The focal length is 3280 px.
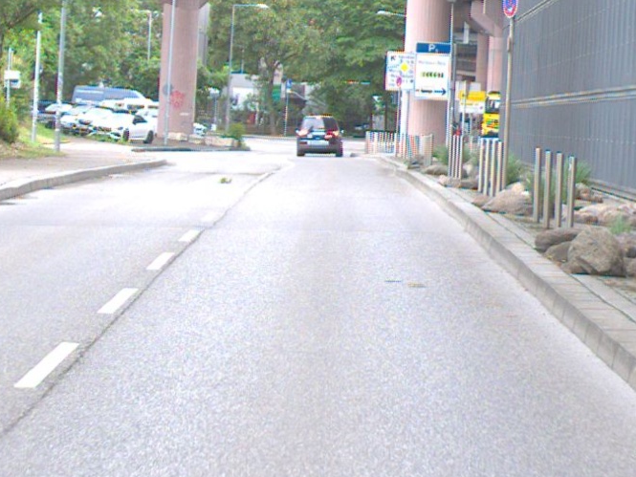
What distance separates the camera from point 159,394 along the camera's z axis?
17.3 metres

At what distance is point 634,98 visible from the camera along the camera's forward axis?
2537 inches

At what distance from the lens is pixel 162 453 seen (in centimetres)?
1451

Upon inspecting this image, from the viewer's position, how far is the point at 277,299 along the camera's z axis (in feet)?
85.0

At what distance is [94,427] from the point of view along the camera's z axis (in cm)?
1553

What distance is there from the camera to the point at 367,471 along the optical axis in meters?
13.9

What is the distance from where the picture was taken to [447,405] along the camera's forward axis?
17.1 m
